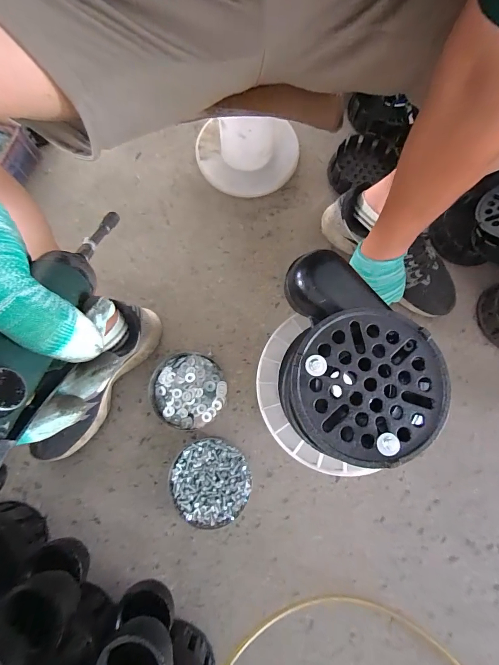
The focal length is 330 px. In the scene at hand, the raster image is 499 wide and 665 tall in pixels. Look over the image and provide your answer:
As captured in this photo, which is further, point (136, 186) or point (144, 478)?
point (136, 186)

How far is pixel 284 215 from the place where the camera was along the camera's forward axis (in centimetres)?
66.2

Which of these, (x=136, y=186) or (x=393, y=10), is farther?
(x=136, y=186)

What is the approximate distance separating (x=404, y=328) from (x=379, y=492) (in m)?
0.382

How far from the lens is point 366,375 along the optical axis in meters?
0.285

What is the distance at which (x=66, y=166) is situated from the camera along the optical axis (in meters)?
0.691

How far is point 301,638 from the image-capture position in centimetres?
49.9

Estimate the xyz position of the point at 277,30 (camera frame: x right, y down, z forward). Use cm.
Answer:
(2.8, -29.9, 32.3)

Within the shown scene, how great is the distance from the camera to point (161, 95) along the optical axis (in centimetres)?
37.8

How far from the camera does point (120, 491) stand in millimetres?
544

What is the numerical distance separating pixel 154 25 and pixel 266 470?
1.953 ft

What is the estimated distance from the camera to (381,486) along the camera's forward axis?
549 millimetres

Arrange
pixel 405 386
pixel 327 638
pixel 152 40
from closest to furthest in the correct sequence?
pixel 405 386, pixel 152 40, pixel 327 638

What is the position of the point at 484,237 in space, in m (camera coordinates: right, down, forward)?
(0.423, -0.171, 0.586)

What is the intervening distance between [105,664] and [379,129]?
0.929 meters

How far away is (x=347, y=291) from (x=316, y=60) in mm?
262

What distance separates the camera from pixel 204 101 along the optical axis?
0.415 m

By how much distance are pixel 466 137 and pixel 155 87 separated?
0.318 metres

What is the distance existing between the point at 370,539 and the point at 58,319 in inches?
23.23

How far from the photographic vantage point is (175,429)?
0.571 m

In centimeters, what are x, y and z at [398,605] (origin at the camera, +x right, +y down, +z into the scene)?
(23.0, 42.1, 50.2)

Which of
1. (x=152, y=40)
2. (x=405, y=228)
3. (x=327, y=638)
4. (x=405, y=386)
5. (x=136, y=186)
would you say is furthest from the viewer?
(x=136, y=186)

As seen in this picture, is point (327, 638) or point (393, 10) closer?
point (393, 10)
